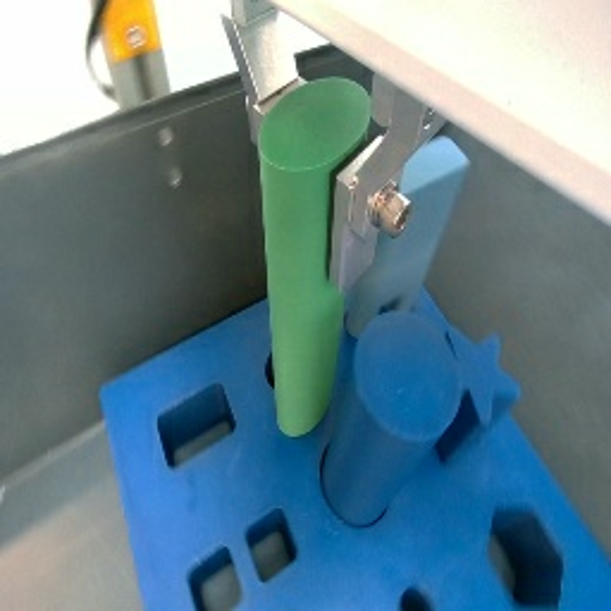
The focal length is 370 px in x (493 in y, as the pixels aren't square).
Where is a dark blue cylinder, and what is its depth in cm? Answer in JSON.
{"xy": [404, 392], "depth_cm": 13.4}
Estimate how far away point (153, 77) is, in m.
0.253
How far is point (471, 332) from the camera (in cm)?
31.0
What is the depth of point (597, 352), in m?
0.258
